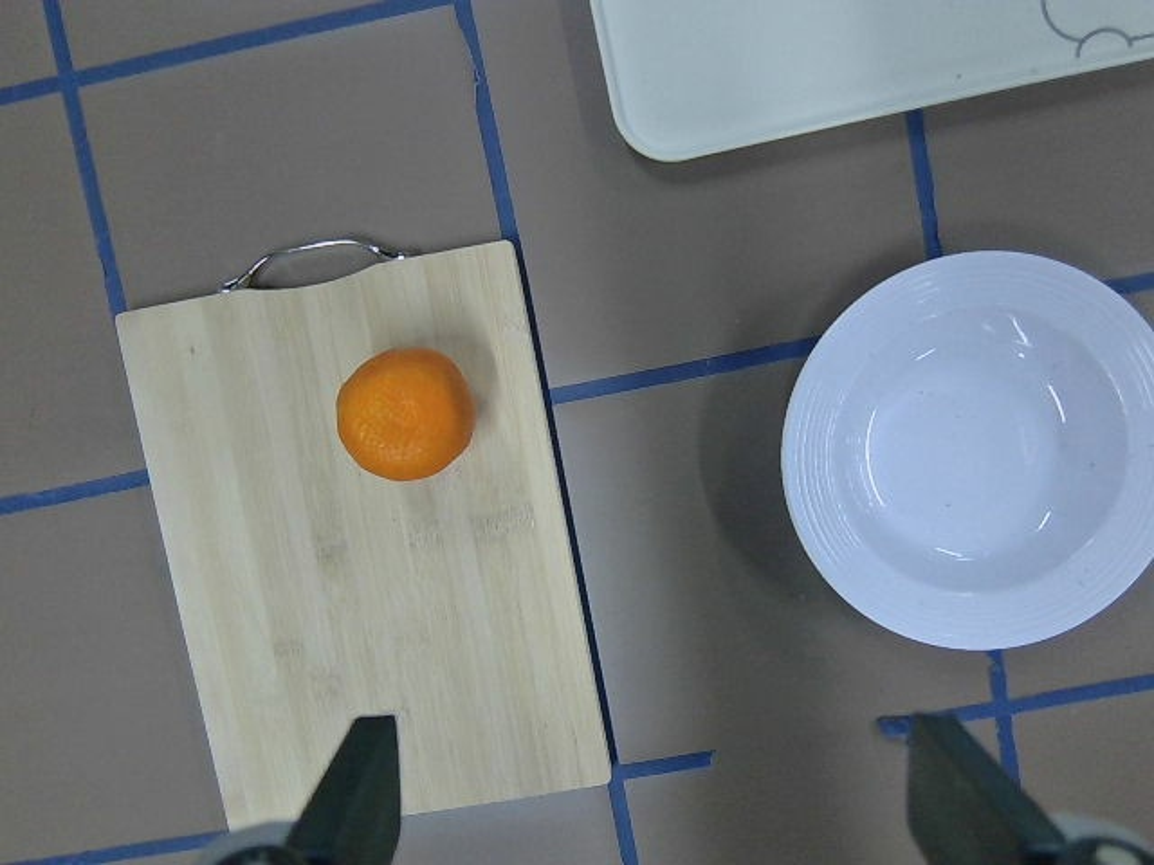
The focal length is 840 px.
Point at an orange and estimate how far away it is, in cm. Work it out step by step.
Position in the image: (406, 415)
Edge pixels: (345, 444), (466, 384)
Size in the image = √((466 - 345)² + (444 - 384)²) = 135 px
Physical size ≈ 6.9 cm
Distance from the camera = focal length × physical size / size in the image = 840 × 6.9 / 135 = 42.9 cm
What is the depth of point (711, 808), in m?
0.521
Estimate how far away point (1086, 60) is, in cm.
47.0
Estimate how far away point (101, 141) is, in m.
0.496
